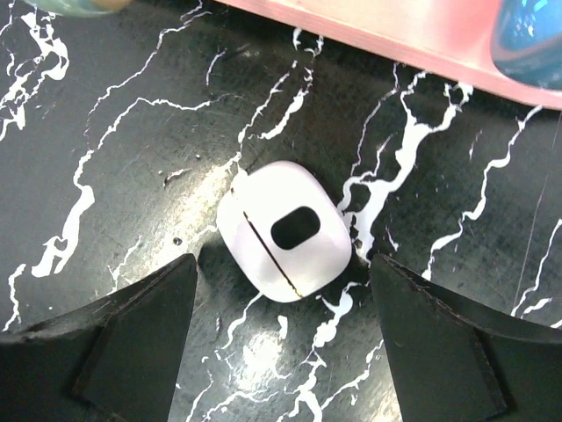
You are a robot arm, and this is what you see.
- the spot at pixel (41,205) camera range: 16.1 centimeters
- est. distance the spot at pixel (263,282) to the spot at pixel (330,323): 4.3 centimeters
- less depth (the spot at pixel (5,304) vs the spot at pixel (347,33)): the spot at pixel (347,33)
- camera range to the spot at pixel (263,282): 13.5 centimeters
